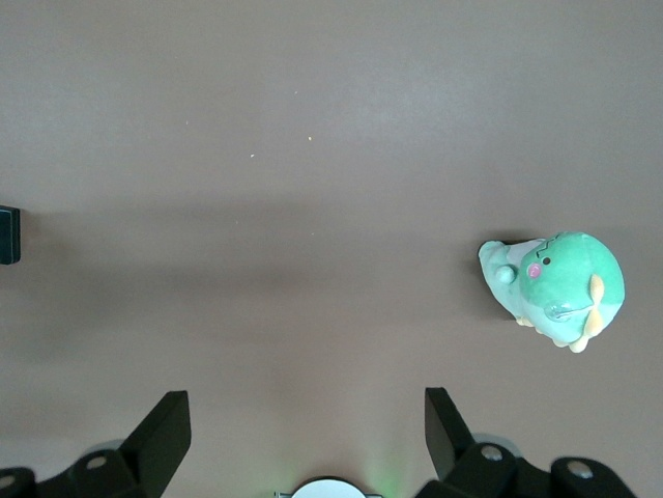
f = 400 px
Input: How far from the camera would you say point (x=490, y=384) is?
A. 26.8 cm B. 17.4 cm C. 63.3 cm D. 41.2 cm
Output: C
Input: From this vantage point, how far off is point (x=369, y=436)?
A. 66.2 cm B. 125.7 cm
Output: A
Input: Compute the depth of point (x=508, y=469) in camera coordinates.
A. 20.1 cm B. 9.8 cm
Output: B
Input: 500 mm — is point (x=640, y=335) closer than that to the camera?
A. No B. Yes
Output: A
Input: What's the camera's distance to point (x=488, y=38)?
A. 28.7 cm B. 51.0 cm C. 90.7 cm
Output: B
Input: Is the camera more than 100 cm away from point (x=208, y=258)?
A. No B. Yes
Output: A
